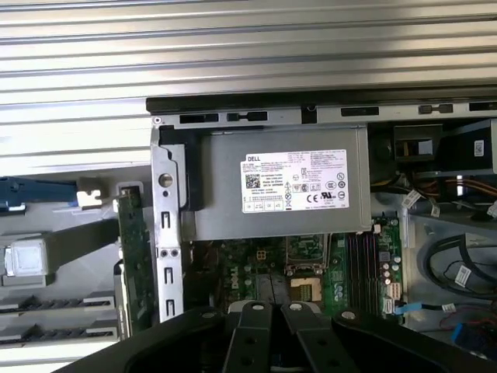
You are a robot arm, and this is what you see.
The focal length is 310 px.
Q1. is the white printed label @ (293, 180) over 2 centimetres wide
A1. Yes.

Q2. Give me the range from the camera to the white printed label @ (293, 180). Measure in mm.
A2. It's 223 millimetres away.

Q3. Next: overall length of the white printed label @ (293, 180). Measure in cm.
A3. 7.7 centimetres end to end.

